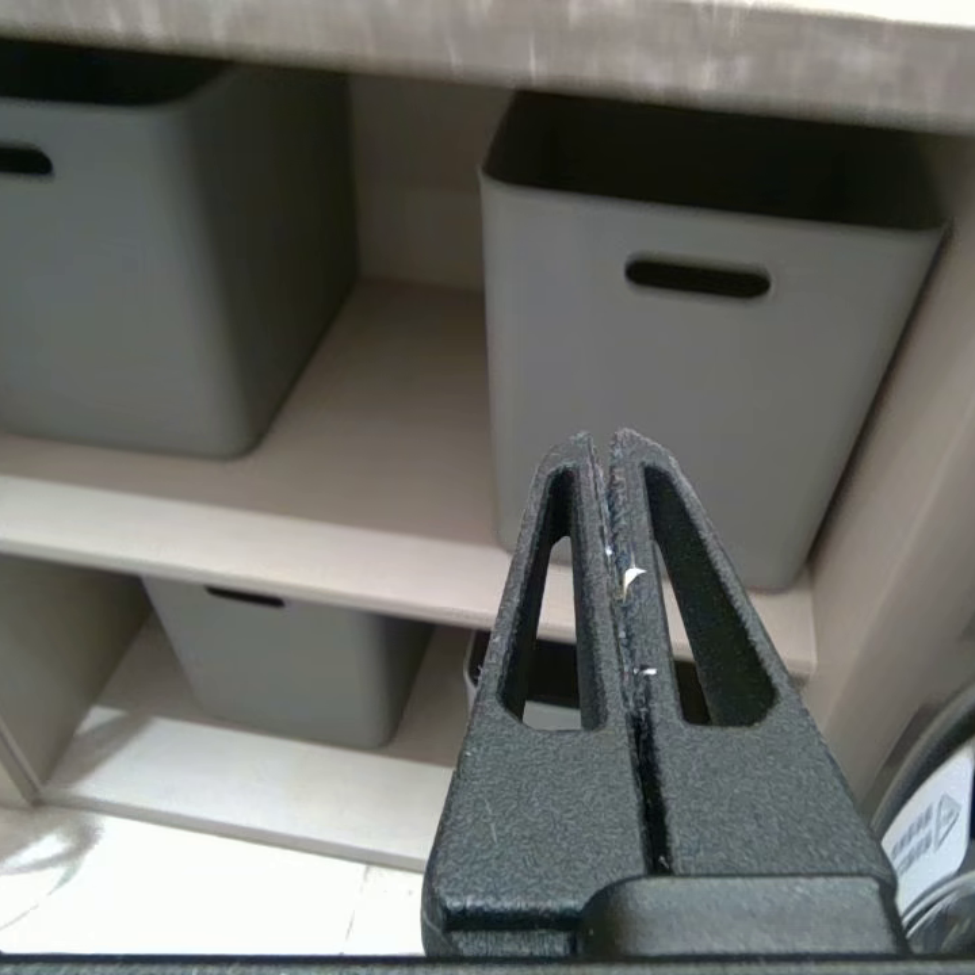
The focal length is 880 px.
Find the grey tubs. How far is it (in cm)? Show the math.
Pixel: (703, 327)
Edges: (486, 319), (888, 368)
Apparent size = sqrt((888 - 486)^2 + (368 - 319)^2) = 405 px
Physical size ≈ 23.8 cm
Depth = focal length * physical size / apparent size = 880 * 23.8 / 405 = 51.7 cm
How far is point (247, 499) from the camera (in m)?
0.710
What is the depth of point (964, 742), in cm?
36.1
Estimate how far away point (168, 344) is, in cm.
65.0
